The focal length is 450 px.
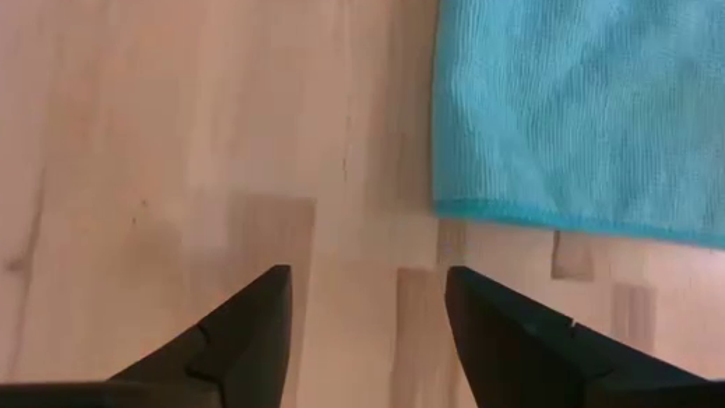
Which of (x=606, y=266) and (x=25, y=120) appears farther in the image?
(x=606, y=266)

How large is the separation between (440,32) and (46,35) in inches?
5.16

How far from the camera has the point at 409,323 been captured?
15.8 cm

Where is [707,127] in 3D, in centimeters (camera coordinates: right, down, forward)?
(13.3, -2.9, 18.1)

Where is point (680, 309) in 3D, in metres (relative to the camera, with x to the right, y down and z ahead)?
(0.120, 0.040, 0.176)

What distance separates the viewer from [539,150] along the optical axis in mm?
167

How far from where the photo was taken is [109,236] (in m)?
0.141

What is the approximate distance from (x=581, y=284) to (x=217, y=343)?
0.145m

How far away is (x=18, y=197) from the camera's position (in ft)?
0.447

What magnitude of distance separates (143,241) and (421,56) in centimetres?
11.3

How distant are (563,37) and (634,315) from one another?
0.106m

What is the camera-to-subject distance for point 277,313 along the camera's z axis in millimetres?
86

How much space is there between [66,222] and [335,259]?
88 mm

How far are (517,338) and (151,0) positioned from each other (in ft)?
0.487

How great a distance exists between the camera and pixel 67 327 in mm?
138

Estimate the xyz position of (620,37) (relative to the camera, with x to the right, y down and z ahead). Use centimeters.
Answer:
(9.6, -6.2, 17.4)

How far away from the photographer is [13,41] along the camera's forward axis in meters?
0.137

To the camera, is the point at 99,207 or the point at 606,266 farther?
the point at 606,266

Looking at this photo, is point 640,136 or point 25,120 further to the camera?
point 640,136

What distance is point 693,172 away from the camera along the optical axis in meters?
0.179

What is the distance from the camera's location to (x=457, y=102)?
157 millimetres
